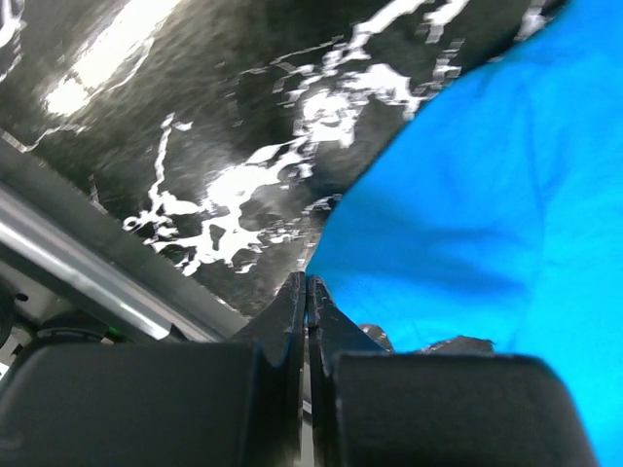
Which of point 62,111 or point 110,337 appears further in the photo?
point 110,337

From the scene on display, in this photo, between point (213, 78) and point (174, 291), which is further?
point (174, 291)

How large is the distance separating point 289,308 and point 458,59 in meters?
0.15

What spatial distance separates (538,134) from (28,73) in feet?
0.81

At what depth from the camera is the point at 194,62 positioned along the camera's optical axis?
0.17 metres

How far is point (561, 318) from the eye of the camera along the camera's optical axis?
0.28 meters

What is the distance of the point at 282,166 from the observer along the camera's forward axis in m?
0.20

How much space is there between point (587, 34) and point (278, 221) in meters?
0.17

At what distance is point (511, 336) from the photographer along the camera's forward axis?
0.28 m

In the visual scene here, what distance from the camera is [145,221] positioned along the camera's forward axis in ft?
0.66

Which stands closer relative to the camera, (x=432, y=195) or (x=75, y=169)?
(x=75, y=169)

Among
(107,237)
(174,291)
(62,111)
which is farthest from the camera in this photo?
(174,291)

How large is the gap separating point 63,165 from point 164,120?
0.182ft

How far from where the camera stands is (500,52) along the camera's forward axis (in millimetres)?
179

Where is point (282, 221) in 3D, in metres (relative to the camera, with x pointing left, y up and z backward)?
(0.017, 0.009, -0.213)

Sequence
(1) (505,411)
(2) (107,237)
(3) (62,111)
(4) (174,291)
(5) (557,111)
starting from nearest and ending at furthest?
(1) (505,411) → (3) (62,111) → (5) (557,111) → (2) (107,237) → (4) (174,291)

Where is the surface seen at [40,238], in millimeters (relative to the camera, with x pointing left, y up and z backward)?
(149, -1, -205)

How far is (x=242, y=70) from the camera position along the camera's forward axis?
17.0 cm

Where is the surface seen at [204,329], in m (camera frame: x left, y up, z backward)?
(0.073, -0.062, -0.256)

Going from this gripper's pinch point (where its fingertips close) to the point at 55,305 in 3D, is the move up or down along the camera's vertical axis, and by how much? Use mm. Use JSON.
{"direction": "down", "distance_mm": 20}

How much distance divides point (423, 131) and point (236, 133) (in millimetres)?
97

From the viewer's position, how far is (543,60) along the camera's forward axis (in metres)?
0.18

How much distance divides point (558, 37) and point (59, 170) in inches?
9.63

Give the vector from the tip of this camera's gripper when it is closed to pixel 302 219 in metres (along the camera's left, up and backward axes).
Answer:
(0.004, 0.029, -0.064)

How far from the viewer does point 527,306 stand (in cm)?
26.7

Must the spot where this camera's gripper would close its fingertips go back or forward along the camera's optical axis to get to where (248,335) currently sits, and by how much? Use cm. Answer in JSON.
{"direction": "back", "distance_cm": 6.3}

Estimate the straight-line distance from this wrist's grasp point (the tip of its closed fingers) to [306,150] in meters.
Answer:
0.08
